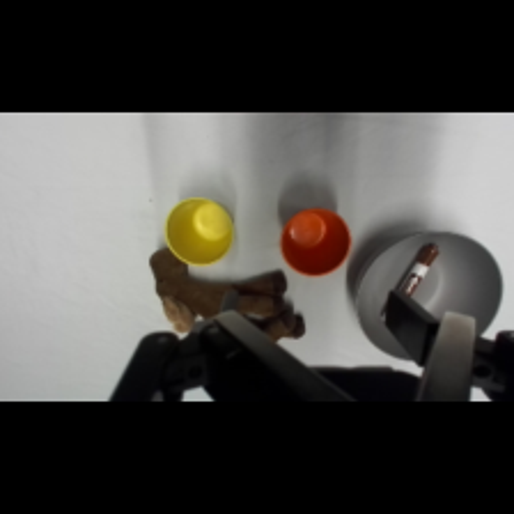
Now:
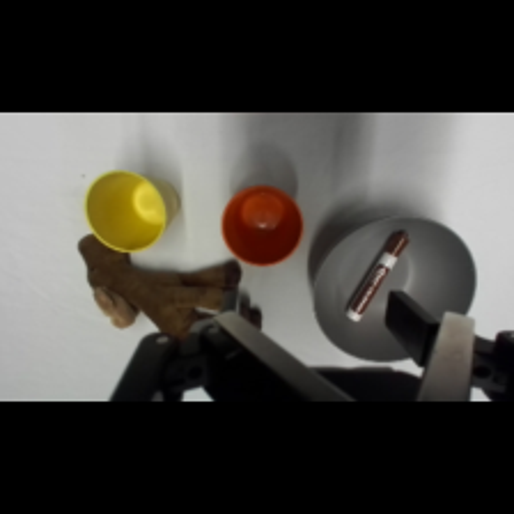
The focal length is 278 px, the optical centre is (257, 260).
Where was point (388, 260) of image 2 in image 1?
[420, 269]
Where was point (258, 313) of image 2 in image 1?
[301, 319]
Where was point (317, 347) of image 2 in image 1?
[354, 351]
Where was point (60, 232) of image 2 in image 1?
[128, 248]
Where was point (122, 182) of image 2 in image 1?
[191, 205]
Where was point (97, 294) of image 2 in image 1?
[166, 303]
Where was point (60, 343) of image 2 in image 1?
[121, 347]
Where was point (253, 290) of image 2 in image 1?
[296, 298]
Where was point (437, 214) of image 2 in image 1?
[464, 228]
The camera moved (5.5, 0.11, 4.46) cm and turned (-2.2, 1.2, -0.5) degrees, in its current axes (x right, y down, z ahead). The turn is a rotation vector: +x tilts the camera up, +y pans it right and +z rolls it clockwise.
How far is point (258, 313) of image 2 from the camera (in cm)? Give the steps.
Match in image 1: (301, 319)
Lens distortion: small
Corrected for the turn = (301, 319) rotated by (2.2, -1.2, 0.5) degrees = (294, 308)
Shift in x = 294 - 258 = 36 px
Pixels from centre = 294 - 257 = 37 px
Depth = (focal length * move right - pixels from centre * move ahead) / shift = (278 * 5.5 - 37 * 4.46) / 36 = (1529 - 165.02) / 36 = 1363.98 / 36 = 37.9 cm
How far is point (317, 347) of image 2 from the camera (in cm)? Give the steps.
Match in image 1: (354, 351)
Lens distortion: small
Corrected for the turn = (354, 351) rotated by (2.2, -1.2, 0.5) degrees = (346, 340)
Shift in x = 346 - 317 = 29 px
Pixels from centre = 346 - 257 = 89 px
Depth = (focal length * move right - pixels from centre * move ahead) / shift = (278 * 5.5 - 89 * 4.46) / 29 = (1529 - 396.94) / 29 = 1132.06 / 29 = 39.0 cm
